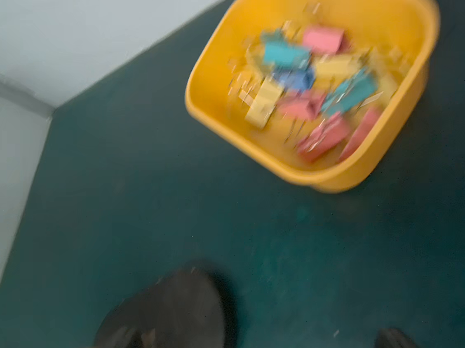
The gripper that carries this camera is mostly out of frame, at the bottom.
The forward offset of the teal clip near (358, 87) from the gripper's fingertips along the approach axis is 8.5 inches.
Aiming the tool tip at the teal clip near (358, 87) without moving forward requires 4.0 inches to the right and 2.0 inches up.
